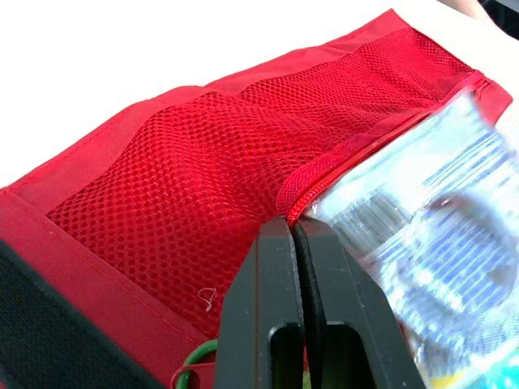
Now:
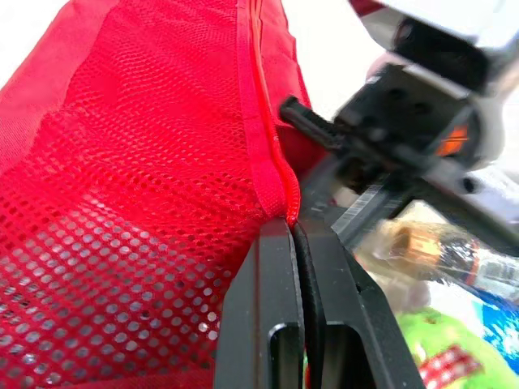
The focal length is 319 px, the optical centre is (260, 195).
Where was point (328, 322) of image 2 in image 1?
on the gripper
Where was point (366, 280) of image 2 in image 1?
on the gripper
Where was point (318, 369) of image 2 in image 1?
on the gripper
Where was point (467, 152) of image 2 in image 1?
out of view
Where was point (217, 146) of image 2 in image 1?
hidden
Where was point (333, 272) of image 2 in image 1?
on the gripper
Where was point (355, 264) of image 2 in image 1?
on the gripper
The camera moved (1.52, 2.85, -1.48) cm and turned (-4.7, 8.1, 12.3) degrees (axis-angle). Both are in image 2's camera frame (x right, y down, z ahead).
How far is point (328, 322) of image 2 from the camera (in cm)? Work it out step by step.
In image 1: it moves with the camera, so can't triangulate
Depth by eye ≈ 5.7 cm
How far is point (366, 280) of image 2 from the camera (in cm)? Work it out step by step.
In image 1: it moves with the camera, so can't triangulate
Depth by eye ≈ 6.7 cm
